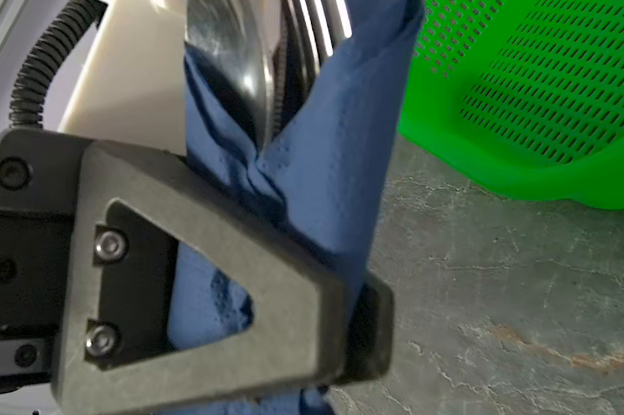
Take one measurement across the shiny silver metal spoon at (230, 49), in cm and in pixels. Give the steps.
Physical size ≈ 1.4 cm
Edges: (207, 59), (268, 36)
Size in pixels = √((268 − 207)² + (59 − 36)²) = 65 px
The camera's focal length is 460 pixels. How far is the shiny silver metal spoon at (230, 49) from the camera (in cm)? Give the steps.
Distance from the camera = focal length × physical size ÷ size in pixels = 460 × 1.4 ÷ 65 = 9.9 cm
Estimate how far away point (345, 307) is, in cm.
7.1
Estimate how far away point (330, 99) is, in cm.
7.5
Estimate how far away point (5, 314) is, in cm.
11.8
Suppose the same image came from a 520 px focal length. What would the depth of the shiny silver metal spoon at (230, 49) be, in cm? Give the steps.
Distance from the camera = focal length × physical size ÷ size in pixels = 520 × 1.4 ÷ 65 = 11.2 cm
